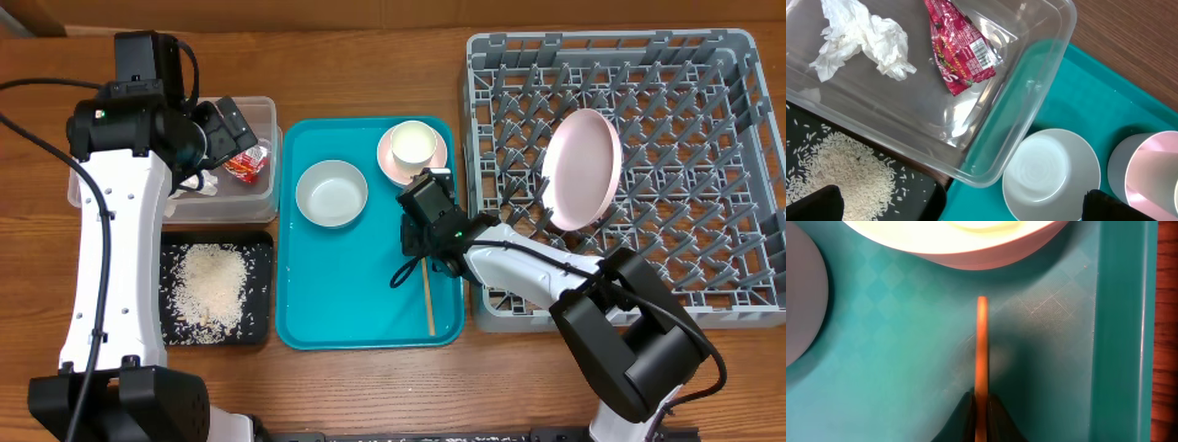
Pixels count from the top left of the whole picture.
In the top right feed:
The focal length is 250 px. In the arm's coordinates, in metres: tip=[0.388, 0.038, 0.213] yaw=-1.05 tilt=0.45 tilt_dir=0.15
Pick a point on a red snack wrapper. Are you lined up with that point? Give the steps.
Red snack wrapper: pixel (957, 44)
Spot straight below the gripper: (932, 130)
Error right in the picture ≈ 0.025 m
Error up in the picture ≈ 0.100 m
Picture right, in the arm's axes = (cos(yaw), sin(yaw)) = (cos(-1.05), sin(-1.05)) = (0.498, -0.867)
Picture up, in the arm's axes = (-sin(yaw), cos(yaw)) = (0.867, 0.498)
Move = error right × picture right + error up × picture up = 0.025 × (0.498, -0.867) + 0.100 × (0.867, 0.498) = (0.099, 0.028) m
New position = tip + move = (0.388, 0.038) + (0.099, 0.028) = (0.487, 0.066) m
Distance to move = √(0.099² + 0.028²) = 0.103 m
Lined up (within 0.02 m)? 0.103 ≥ 0.02, so no
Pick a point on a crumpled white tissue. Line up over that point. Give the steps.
Crumpled white tissue: pixel (859, 36)
Spot straight below the gripper: (932, 130)
Error right in the picture ≈ -0.074 m
Error up in the picture ≈ 0.099 m
Picture right, in the arm's axes = (cos(yaw), sin(yaw)) = (cos(-1.05), sin(-1.05)) = (0.498, -0.867)
Picture up, in the arm's axes = (-sin(yaw), cos(yaw)) = (0.867, 0.498)
Move = error right × picture right + error up × picture up = -0.074 × (0.498, -0.867) + 0.099 × (0.867, 0.498) = (0.049, 0.113) m
New position = tip + move = (0.388, 0.038) + (0.049, 0.113) = (0.437, 0.151) m
Distance to move = √(0.049² + 0.113²) = 0.123 m
Lined up already (within 0.02 m)? 0.123 ≥ 0.02, so no
